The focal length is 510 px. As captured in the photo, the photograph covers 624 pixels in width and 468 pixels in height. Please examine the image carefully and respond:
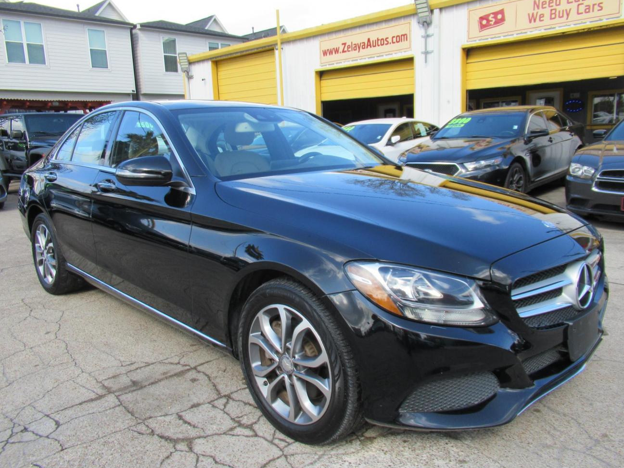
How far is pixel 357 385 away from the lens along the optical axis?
6.85ft

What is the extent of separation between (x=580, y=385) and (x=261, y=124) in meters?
2.48

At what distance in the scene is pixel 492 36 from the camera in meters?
12.3

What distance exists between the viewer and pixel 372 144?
1098cm

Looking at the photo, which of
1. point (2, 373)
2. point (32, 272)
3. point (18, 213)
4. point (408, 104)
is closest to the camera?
point (2, 373)

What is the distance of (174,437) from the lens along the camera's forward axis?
246 cm

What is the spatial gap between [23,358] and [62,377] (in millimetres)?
500

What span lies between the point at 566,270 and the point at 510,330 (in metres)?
0.51

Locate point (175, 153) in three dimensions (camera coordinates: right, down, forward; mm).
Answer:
(-785, -466, 2972)

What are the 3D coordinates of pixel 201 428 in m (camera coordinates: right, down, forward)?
(-0.54, 0.95, 2.53)

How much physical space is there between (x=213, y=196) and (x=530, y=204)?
5.72ft

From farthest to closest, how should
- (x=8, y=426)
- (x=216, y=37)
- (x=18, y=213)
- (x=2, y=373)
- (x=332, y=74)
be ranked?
1. (x=216, y=37)
2. (x=332, y=74)
3. (x=18, y=213)
4. (x=2, y=373)
5. (x=8, y=426)

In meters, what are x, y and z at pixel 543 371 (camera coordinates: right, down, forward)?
(0.96, 0.57, 2.14)

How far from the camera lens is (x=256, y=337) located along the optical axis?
2.49 metres

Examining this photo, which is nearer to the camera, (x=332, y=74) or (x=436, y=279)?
(x=436, y=279)

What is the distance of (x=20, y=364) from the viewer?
3320 mm

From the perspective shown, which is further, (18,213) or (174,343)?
(18,213)

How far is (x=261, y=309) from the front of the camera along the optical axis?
2.42 meters

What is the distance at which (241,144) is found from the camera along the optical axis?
3240mm

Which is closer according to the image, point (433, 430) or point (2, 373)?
point (433, 430)

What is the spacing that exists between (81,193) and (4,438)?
1.85m

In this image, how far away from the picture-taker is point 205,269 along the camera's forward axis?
2690mm

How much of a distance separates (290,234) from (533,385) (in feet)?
3.88
